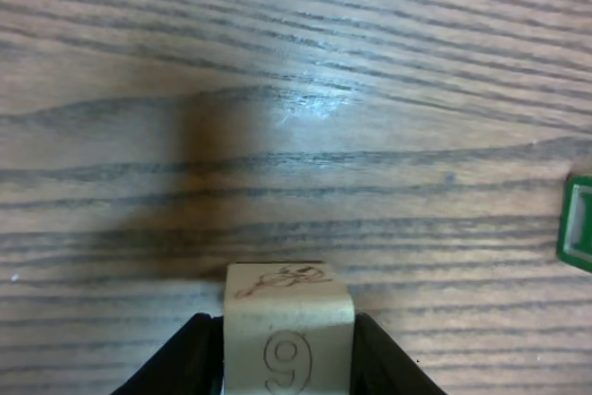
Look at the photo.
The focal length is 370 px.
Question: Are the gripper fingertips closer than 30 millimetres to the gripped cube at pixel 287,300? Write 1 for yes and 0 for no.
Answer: 1

